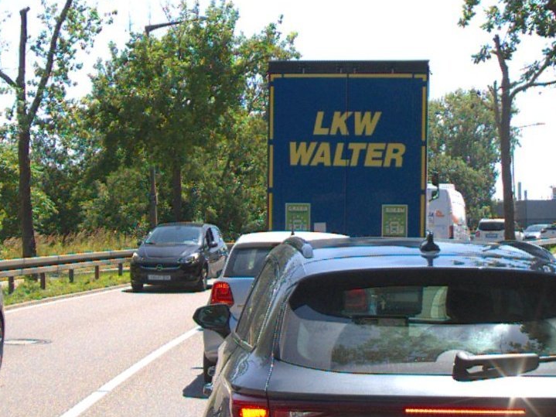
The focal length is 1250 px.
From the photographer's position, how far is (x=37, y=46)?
27.3m

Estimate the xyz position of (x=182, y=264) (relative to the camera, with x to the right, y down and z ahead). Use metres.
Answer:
(-2.19, 1.21, 28.30)

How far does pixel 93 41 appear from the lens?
2876cm

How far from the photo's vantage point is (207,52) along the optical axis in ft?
129

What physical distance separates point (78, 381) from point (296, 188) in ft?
27.8

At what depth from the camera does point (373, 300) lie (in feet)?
14.2

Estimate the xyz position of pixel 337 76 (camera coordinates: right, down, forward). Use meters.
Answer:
(0.94, -2.01, 19.98)

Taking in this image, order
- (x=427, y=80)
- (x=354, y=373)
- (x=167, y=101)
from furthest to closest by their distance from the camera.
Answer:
(x=167, y=101) > (x=427, y=80) > (x=354, y=373)

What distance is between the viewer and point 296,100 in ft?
65.8

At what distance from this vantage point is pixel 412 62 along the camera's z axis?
1988cm

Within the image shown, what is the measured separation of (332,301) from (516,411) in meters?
0.78

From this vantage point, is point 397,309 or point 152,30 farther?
point 152,30

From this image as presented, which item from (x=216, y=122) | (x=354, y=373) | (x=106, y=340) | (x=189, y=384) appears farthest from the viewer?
(x=216, y=122)

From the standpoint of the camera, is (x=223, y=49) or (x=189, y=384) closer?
(x=189, y=384)

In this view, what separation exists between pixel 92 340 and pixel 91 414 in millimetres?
6116

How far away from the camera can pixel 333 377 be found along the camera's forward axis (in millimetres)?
4007

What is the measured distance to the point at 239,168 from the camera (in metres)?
65.0

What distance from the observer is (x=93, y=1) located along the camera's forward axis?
28.6m

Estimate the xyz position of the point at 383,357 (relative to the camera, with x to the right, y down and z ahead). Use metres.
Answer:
(0.34, 0.47, 4.08)

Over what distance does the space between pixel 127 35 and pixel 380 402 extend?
1447 inches

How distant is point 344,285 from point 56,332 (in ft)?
44.1

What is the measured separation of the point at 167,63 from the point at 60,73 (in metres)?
9.71

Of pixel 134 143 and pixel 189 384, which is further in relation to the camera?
pixel 134 143
